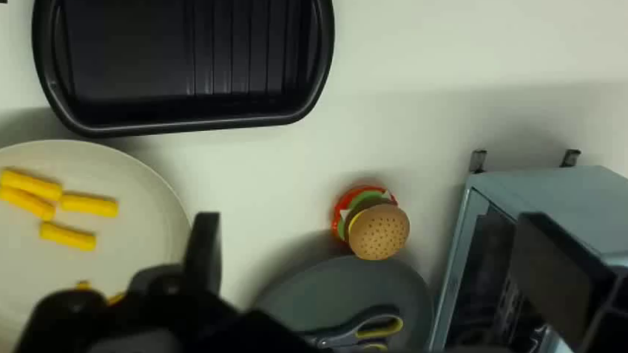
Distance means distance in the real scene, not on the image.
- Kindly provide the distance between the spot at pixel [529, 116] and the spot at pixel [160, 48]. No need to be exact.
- about 42 centimeters
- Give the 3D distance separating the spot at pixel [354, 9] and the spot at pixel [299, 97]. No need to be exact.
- about 10 centimeters
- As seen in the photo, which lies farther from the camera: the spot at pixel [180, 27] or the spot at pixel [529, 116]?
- the spot at pixel [529, 116]
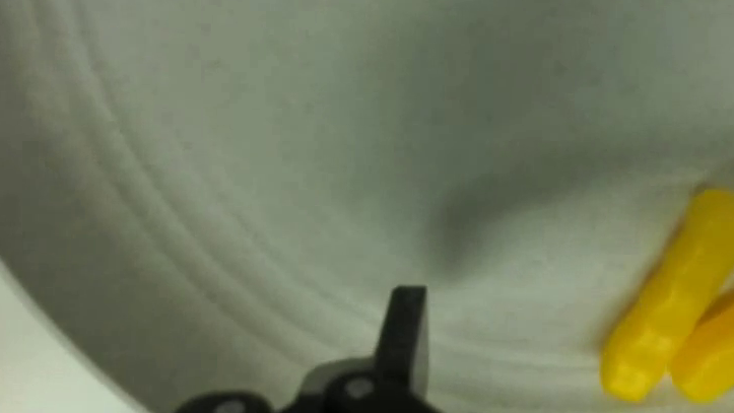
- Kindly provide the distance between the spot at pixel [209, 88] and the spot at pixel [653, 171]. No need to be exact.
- about 10 centimeters
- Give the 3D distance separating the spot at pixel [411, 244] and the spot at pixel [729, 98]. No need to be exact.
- about 7 centimeters
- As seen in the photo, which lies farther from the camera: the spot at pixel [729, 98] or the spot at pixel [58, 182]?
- the spot at pixel [58, 182]
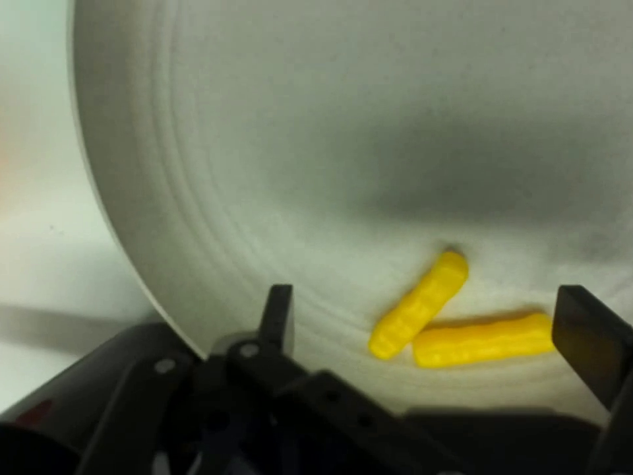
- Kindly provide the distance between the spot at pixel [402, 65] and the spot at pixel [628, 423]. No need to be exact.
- about 12 centimeters
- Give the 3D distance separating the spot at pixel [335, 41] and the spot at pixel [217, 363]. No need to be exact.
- about 11 centimeters
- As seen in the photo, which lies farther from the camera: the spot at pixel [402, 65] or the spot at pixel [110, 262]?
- the spot at pixel [110, 262]
